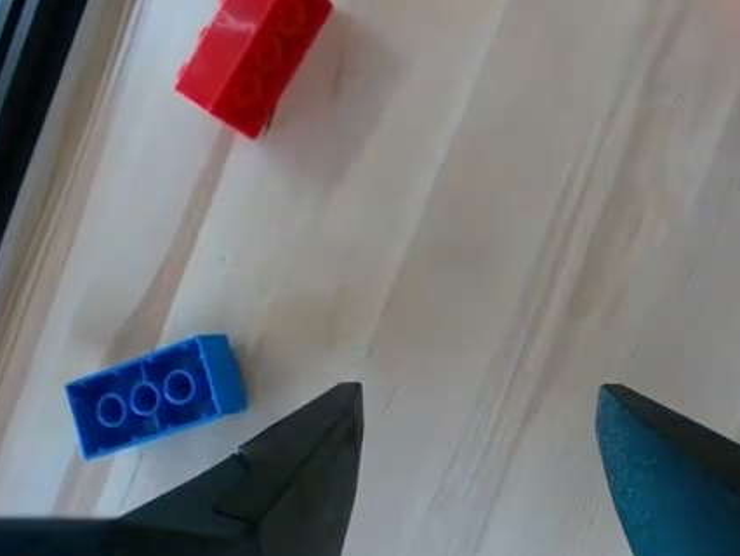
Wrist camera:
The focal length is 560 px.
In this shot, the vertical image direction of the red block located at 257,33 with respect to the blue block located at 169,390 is up.
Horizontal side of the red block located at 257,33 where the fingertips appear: right
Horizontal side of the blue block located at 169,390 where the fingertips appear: right
